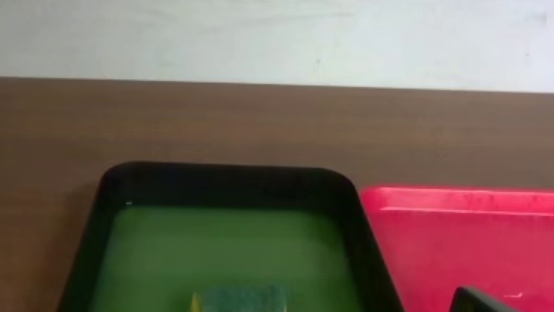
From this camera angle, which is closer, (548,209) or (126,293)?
(126,293)

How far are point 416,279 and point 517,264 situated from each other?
0.082 metres

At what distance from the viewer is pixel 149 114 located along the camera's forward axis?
526mm

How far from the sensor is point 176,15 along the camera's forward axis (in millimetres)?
574

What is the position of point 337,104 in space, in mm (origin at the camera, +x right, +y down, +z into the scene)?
(69, -62, 596)

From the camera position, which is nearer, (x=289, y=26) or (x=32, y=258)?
(x=32, y=258)

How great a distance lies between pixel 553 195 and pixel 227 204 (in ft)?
0.900

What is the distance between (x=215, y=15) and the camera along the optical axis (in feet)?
1.906

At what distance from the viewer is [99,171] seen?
0.422 meters

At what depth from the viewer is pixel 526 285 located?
1.194ft

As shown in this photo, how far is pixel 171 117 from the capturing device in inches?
20.65

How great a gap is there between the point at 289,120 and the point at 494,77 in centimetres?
29.9

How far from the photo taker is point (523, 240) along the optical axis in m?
0.406

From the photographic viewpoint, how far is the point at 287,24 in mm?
598

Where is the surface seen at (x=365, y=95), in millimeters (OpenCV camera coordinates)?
(107, -76, 626)

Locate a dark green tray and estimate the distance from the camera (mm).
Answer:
(225, 234), 365 mm

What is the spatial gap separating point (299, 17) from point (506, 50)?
0.268 metres

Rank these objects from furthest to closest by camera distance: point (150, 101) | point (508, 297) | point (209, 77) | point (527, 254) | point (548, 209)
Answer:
point (209, 77), point (150, 101), point (548, 209), point (527, 254), point (508, 297)
